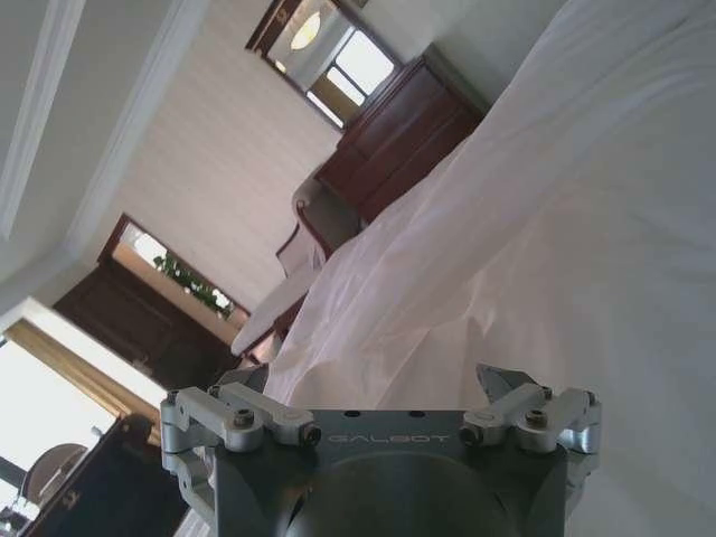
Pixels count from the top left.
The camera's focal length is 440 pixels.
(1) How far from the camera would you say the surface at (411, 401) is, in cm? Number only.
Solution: 30.7
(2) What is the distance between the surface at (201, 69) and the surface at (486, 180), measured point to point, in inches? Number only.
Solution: 135.8
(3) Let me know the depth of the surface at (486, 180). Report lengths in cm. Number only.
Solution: 50.7
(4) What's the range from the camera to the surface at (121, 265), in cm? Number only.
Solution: 483.7
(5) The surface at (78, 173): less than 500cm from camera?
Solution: yes
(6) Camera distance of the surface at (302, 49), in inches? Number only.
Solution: 120.7
